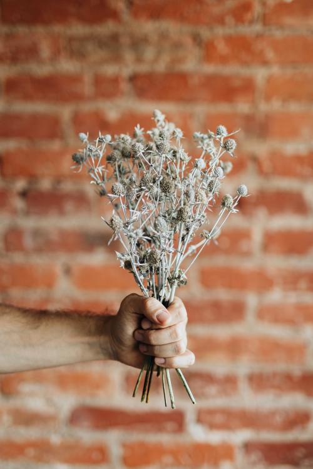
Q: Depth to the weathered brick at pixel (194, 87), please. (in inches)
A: approx. 42.2 inches
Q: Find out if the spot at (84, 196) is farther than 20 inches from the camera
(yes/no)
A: yes
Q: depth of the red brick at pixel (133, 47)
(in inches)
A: approx. 42.1 inches
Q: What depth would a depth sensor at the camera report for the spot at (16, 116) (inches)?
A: approx. 42.9 inches
